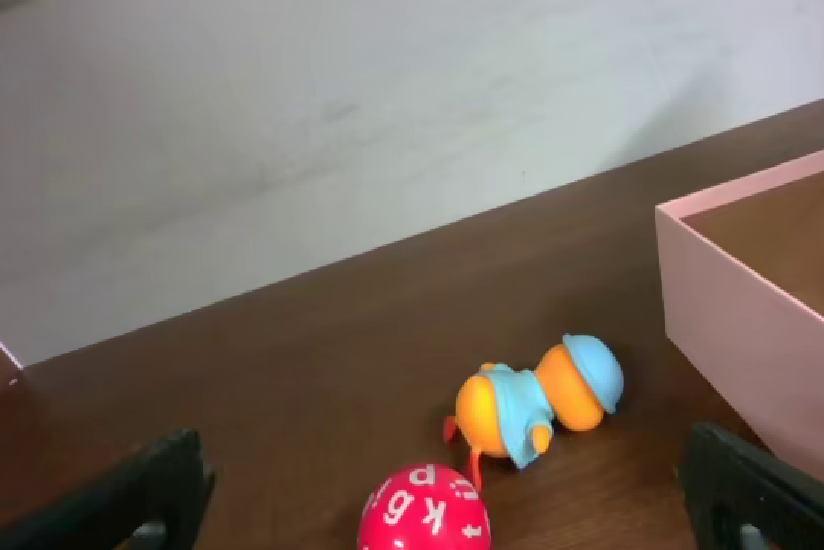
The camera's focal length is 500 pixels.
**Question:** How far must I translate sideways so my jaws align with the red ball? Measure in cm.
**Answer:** left 1.0

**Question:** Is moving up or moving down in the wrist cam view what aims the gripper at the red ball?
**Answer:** down

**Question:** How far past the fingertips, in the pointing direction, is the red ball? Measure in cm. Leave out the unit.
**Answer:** 7.5

